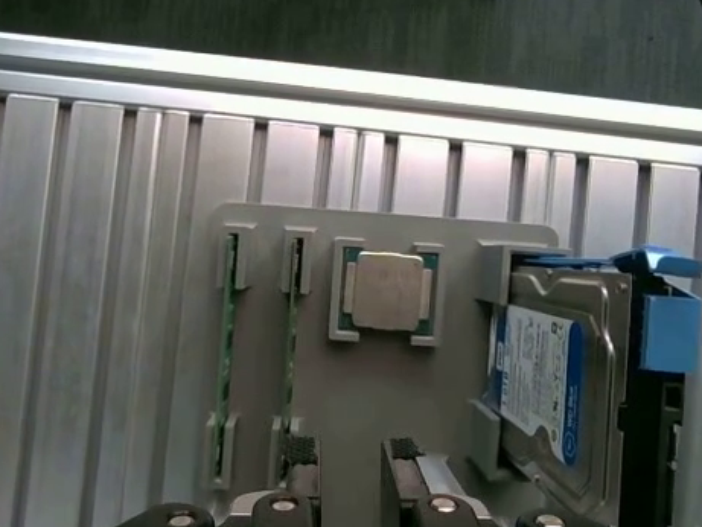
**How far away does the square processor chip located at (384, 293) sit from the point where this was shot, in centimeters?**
34.4cm.

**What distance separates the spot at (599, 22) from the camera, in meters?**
1.257m.

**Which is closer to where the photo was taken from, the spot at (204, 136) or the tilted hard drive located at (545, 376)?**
The tilted hard drive located at (545, 376).

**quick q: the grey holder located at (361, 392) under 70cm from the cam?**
Yes.

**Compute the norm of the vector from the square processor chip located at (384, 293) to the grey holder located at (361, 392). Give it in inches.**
2.4in.

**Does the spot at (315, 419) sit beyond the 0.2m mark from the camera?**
Yes.

